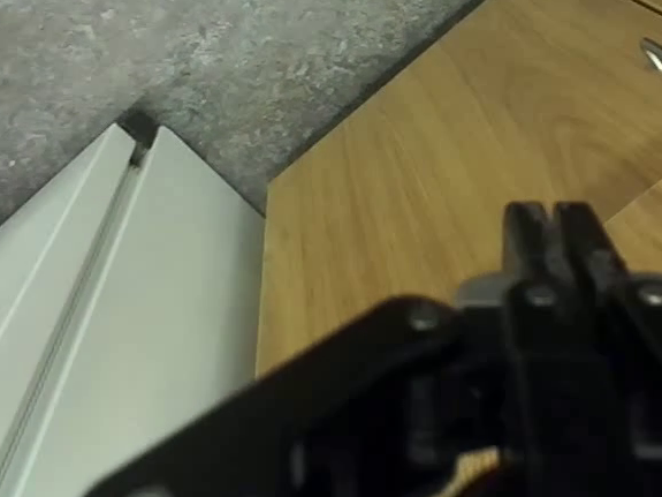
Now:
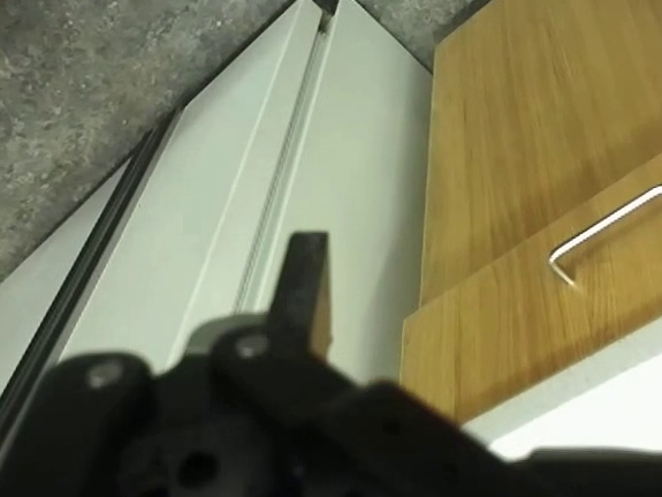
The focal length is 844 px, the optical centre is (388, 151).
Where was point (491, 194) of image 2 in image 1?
hidden
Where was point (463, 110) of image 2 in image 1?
[301, 245]
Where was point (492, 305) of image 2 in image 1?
hidden
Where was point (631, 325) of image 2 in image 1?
hidden
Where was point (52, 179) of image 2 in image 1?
out of view
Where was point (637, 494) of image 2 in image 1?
on the gripper
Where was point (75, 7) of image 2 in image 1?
out of view
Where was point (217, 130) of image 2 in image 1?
out of view
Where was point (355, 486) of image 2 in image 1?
on the gripper
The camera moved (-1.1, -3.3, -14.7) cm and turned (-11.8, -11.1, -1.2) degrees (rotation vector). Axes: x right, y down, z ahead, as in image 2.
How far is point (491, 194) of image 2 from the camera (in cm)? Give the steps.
Match in image 1: hidden, so can't triangulate
Depth by eye ≈ 82.7 cm
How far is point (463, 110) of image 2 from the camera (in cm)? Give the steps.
Match in image 1: (301, 245)
Lens distortion: small
With the camera's turn undone = (301, 245) rotated by (11.8, 11.1, 1.2) degrees = (465, 70)
Parallax in y = 70 − 110 = -40 px
Pixels from centre = 70 − 151 = -81 px
Depth = (focal length × move down − pixels from centre × move ahead) / parallax = (844 × (-3.3) − (-81) × (-14.7)) / (-40) = (-2785.2 − 1190.7) / (-40) = -3975.9 / (-40) = 99.4 cm
